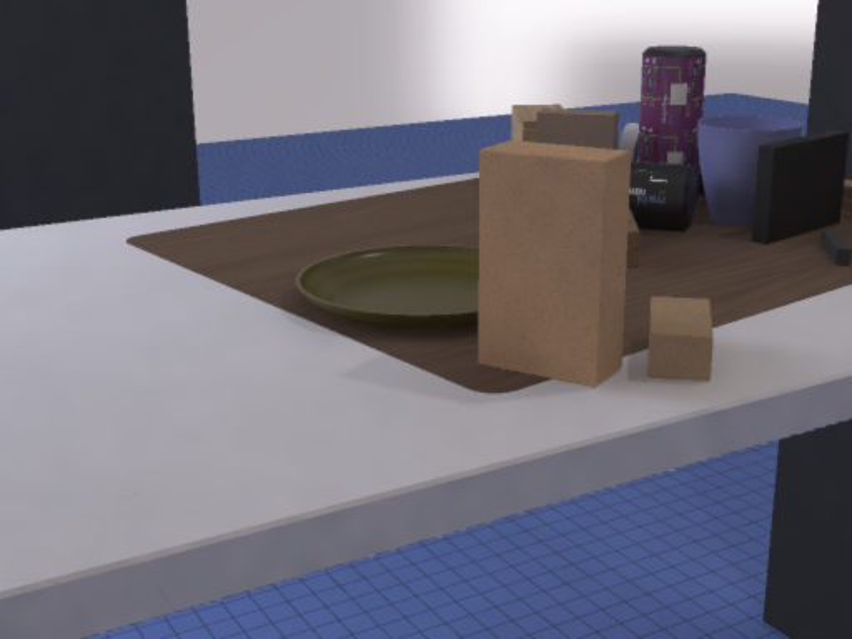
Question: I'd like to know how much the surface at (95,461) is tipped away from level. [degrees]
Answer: Around 0°

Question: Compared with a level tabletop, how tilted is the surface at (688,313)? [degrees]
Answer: Around 0°

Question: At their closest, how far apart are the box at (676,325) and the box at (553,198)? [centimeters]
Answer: Around 1.4 cm

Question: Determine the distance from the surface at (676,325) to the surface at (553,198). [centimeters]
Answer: Around 10.2 cm

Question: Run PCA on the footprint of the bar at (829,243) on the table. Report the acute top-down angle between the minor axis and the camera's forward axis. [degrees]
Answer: Around 82°

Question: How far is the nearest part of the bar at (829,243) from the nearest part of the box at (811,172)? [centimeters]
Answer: Around 2.7 cm

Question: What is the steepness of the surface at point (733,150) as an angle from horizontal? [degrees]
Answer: Around 83°

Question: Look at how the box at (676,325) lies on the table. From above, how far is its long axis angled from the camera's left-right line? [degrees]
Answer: Around 79°

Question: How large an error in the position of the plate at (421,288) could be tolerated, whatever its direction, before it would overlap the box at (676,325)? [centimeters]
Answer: Around 7.2 cm

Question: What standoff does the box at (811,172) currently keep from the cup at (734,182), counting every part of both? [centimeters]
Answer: Around 0.8 cm

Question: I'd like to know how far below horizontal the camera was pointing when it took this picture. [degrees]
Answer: Around 18°

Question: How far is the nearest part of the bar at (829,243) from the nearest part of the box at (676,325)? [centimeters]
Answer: Around 20.5 cm

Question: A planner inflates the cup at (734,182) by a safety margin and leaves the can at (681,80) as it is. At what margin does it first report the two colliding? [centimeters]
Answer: Around 1.3 cm

